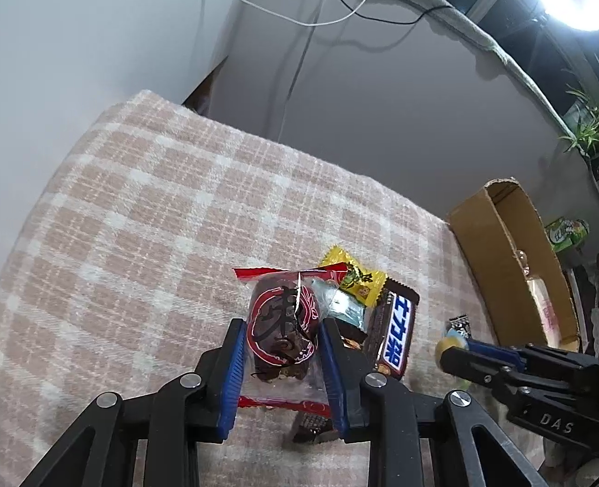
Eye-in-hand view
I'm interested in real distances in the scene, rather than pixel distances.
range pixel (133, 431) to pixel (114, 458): 0.6 inches
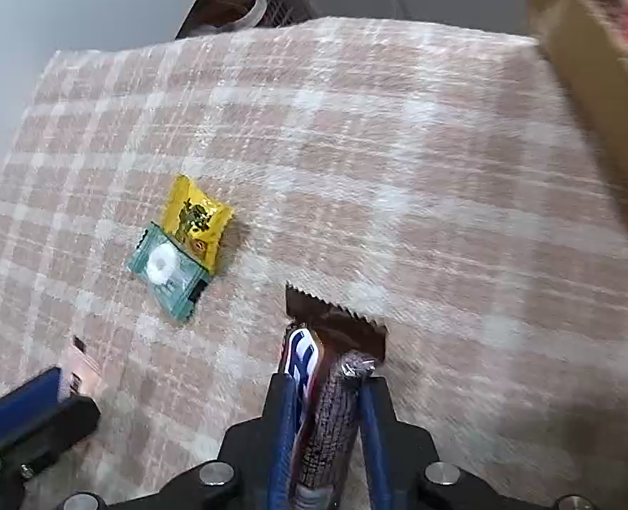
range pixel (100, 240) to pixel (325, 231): 5.1 inches
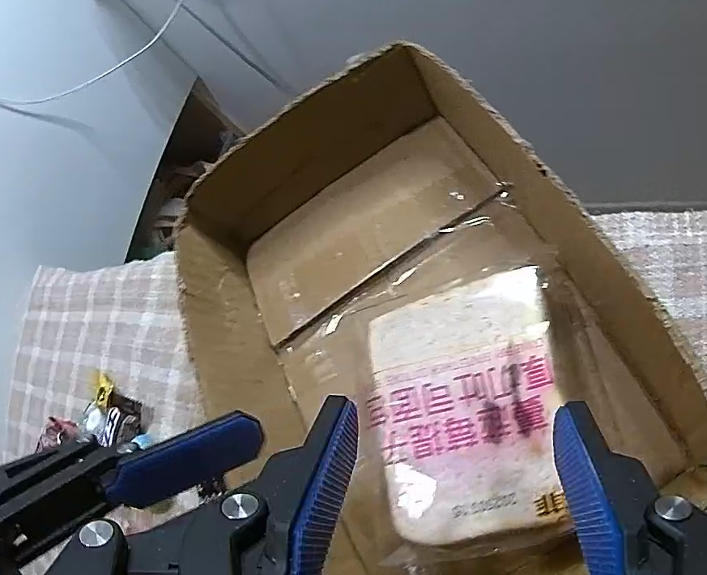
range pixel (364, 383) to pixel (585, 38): 20.4 inches
